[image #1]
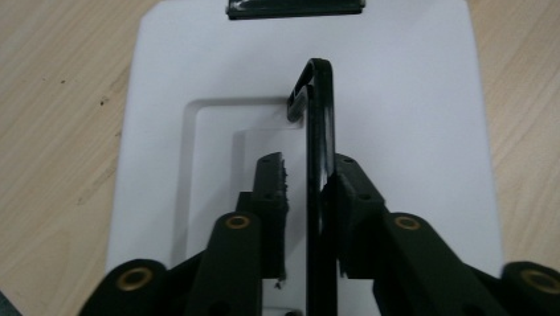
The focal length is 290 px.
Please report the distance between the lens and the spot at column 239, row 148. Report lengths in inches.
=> ~5.6 inches
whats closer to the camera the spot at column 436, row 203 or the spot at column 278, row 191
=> the spot at column 278, row 191
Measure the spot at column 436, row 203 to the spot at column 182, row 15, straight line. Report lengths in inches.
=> ~6.3 inches
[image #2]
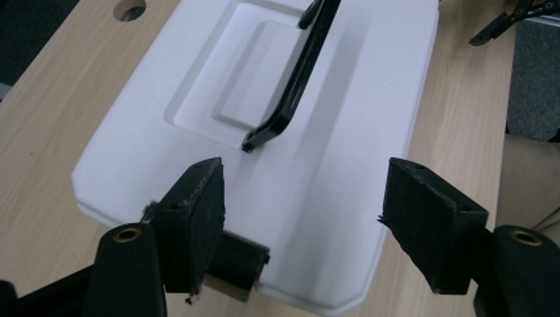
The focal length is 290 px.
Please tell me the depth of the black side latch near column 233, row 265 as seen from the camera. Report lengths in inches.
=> ~5.7 inches
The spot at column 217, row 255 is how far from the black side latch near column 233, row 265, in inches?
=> ~0.4 inches
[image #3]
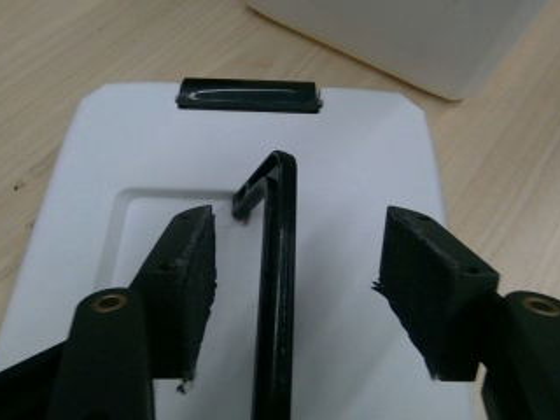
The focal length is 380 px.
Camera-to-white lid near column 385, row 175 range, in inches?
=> ~6.8 inches
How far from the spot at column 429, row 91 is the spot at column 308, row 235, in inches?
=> ~4.8 inches
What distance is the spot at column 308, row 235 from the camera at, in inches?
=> ~6.3 inches
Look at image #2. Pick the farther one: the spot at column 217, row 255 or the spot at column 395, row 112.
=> the spot at column 395, row 112
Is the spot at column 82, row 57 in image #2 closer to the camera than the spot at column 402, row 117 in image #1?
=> no
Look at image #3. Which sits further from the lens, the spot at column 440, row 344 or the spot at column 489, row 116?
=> the spot at column 489, row 116
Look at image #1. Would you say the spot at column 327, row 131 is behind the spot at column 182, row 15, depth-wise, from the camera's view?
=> no
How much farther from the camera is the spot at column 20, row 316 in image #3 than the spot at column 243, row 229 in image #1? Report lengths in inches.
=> 2.9 inches
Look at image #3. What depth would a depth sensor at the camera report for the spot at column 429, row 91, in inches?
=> ~8.6 inches
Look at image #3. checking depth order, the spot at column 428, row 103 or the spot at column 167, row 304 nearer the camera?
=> the spot at column 167, row 304
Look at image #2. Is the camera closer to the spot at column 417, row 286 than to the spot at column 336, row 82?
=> no
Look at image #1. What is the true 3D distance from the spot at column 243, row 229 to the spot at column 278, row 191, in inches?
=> ~0.7 inches
